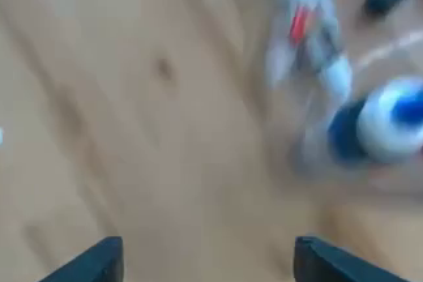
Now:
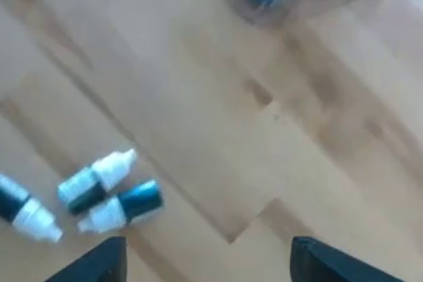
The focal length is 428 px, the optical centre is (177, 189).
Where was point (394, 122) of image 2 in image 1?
out of view
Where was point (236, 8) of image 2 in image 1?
[279, 172]
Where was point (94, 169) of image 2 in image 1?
out of view
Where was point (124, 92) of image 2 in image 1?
[145, 241]
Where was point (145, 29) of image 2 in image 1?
[181, 182]
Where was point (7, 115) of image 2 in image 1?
[30, 243]
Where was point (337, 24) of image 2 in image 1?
[383, 207]
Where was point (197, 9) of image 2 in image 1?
[238, 170]
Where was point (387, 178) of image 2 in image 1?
out of view
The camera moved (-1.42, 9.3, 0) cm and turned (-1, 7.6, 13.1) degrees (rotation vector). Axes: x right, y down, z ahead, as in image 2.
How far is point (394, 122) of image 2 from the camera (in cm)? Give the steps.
Match in image 1: out of view, so can't triangulate
Depth ≈ 28.8 cm
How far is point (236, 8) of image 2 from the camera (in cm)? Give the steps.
Match in image 1: (279, 172)
Lens distortion: small
Without the rotation = (279, 172) rotated by (1, -7.6, -13.1) degrees = (214, 149)
Disparity in y = 149 − 8 = 141 px
Pixels from centre = 149 − 189 = -40 px
Depth = (focal length × move down − pixels from centre × move ahead) ÷ disparity = (428 × 9.3 − (-40) × 0) ÷ 141 = (3980.4 − 0) ÷ 141 = 3980.4 ÷ 141 = 28.2 cm
